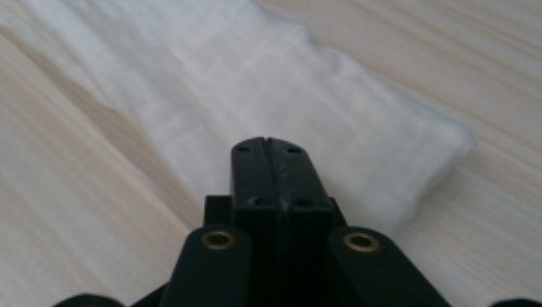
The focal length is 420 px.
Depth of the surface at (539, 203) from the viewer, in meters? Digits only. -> 0.139
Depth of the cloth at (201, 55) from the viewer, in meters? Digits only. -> 0.148
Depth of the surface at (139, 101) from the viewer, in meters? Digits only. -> 0.136
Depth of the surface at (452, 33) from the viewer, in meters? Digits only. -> 0.171
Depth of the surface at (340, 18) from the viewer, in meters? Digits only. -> 0.174
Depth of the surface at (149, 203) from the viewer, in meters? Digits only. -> 0.136
